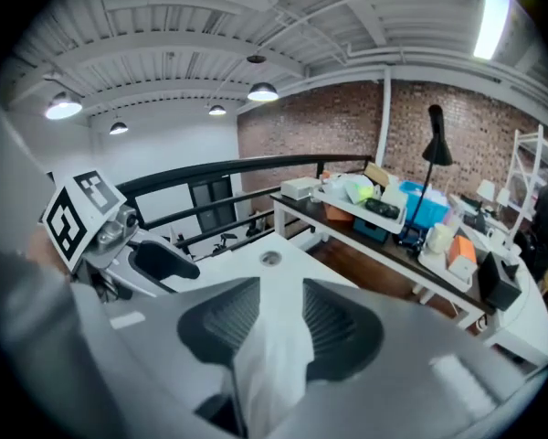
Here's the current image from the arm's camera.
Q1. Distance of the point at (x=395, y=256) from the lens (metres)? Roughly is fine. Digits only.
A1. 0.37

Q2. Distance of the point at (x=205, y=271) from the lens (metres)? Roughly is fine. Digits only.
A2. 0.35

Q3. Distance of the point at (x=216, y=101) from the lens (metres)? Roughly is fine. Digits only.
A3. 4.12

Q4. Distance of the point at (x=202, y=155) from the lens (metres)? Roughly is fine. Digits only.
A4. 4.86

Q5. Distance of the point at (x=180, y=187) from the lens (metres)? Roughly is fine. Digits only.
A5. 4.53

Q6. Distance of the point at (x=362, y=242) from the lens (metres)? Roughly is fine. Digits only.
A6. 0.47

